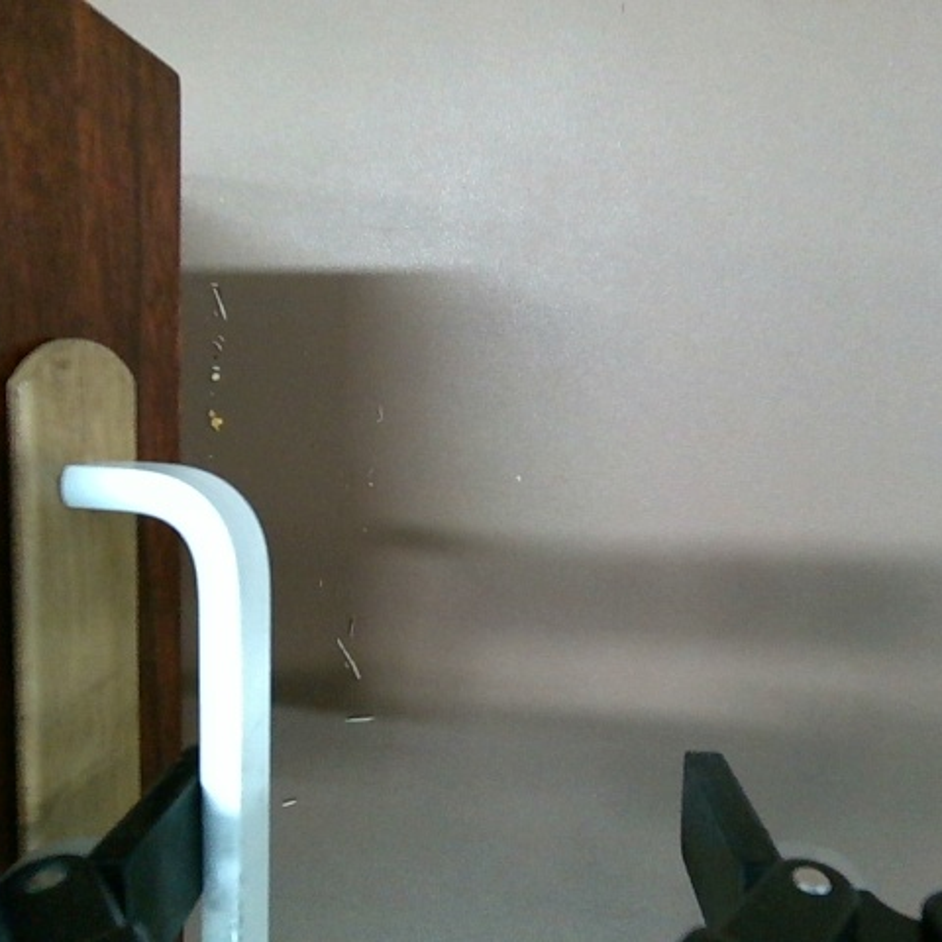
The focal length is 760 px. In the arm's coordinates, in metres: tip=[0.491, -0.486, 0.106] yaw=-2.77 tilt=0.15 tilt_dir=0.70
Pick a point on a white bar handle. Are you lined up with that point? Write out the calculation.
White bar handle: pixel (216, 521)
Where the gripper would land: (527, 605)
Offset right in the picture ≈ -0.032 m
Offset up in the picture ≈ 0.062 m
Picture right, in the arm's axes = (cos(yaw), sin(yaw)) = (cos(-2.77), sin(-2.77)) = (-0.932, -0.363)
Picture up, in the arm's axes = (-sin(yaw), cos(yaw)) = (0.363, -0.932)
Move = offset right · picture right + offset up · picture up = -0.032 · (-0.932, -0.363) + 0.062 · (0.363, -0.932) = (0.052, -0.046) m
New position = tip + move = (0.491, -0.486) + (0.052, -0.046) = (0.543, -0.532) m
Distance to move = √(0.052² + (-0.046)²) = 0.069 m
Lined up (within 0.02 m)? 0.069 ≥ 0.02, so no
